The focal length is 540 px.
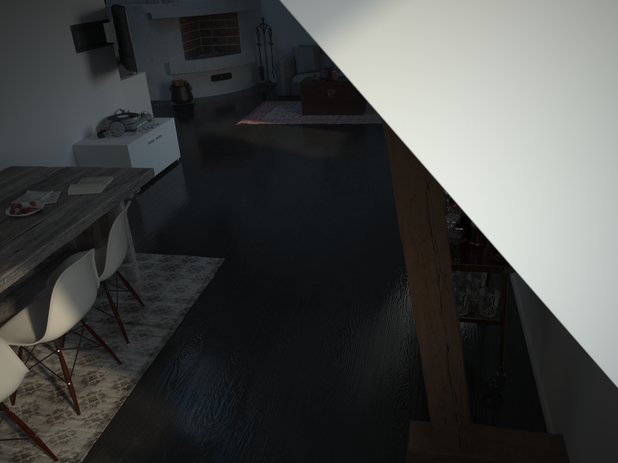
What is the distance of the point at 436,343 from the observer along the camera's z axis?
194 cm

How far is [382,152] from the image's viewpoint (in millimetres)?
6206

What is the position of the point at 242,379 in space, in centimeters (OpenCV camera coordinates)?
(-35, 79, 284)

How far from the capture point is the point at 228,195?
526cm

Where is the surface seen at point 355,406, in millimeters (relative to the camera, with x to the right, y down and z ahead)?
(229, 859, 2621)

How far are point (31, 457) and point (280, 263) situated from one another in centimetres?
201

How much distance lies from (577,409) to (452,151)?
64.8 inches

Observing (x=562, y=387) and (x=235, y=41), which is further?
(x=235, y=41)

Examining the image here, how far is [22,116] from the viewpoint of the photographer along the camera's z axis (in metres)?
4.67

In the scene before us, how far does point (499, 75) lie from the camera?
2.45ft

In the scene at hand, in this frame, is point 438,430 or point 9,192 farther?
point 9,192

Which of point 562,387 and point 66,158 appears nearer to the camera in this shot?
point 562,387

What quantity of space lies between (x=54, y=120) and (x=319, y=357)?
12.1ft

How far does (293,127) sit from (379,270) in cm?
409

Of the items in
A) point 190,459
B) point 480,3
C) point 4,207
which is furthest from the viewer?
point 4,207

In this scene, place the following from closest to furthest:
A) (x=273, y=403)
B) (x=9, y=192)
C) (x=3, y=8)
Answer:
(x=273, y=403) < (x=9, y=192) < (x=3, y=8)

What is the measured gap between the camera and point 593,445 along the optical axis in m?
1.82

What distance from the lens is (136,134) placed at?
5.56 m

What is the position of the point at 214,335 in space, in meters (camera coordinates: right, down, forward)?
(-0.57, 0.62, 3.21)

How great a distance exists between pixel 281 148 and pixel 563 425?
4.95 m

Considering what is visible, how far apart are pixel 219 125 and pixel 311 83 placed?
4.78ft

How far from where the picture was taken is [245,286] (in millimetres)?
3699

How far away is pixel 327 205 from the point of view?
16.0 ft
